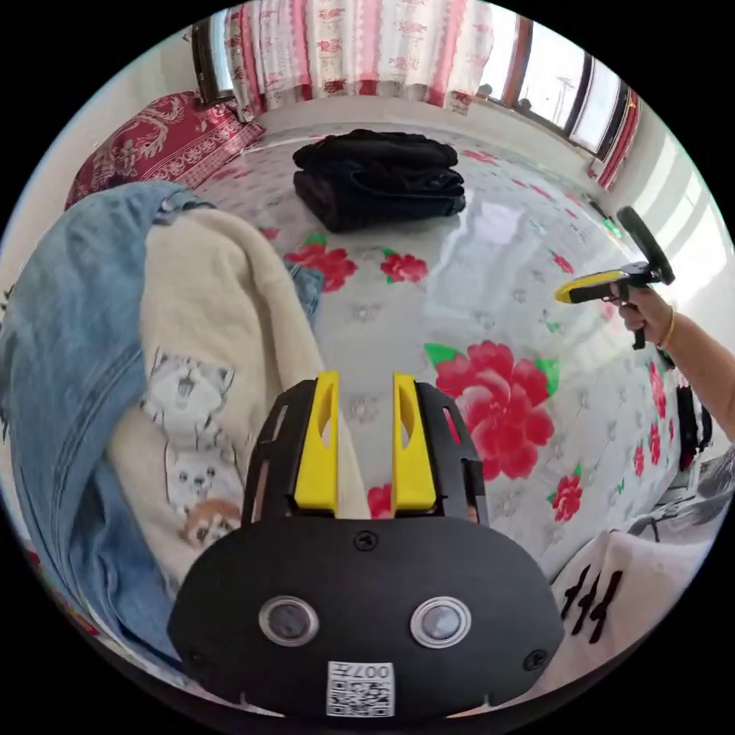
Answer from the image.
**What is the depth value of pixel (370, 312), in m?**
The range from the camera to pixel (370, 312) is 0.317 metres.

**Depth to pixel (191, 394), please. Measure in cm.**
Pixel (191, 394) appears at a camera distance of 14.5 centimetres.

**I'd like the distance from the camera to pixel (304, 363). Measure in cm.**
In this image, the depth of pixel (304, 363) is roughly 24.3 centimetres.

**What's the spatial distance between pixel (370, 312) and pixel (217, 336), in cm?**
The estimated distance from pixel (217, 336) to pixel (370, 312) is 21.2 centimetres.

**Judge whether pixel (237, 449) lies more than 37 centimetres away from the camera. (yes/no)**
No

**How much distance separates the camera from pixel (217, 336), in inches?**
Seen from the camera, pixel (217, 336) lies at a depth of 7.1 inches.

